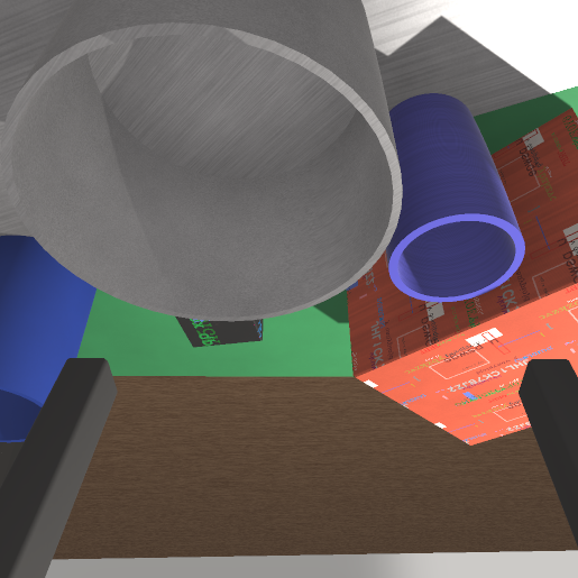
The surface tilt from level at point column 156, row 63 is 0°.
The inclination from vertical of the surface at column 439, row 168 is 1°.
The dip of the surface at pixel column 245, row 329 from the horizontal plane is 0°.
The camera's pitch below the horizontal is 38°.
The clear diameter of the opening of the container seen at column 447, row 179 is 46 mm.
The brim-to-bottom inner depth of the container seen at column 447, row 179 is 74 mm.
